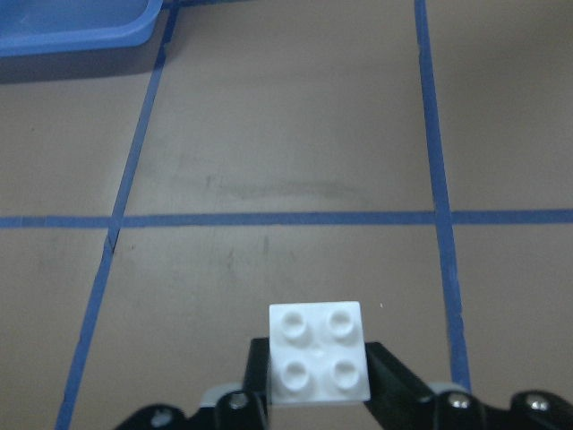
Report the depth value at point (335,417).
The z-distance from the camera to point (335,417) is 9.2 inches.
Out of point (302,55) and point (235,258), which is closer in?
Weighing point (302,55) against point (235,258) for camera distance, the nearer is point (235,258).
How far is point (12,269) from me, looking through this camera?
Point (12,269) sits 12.4 inches from the camera.
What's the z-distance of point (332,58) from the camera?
The camera depth at point (332,58) is 14.1 inches.
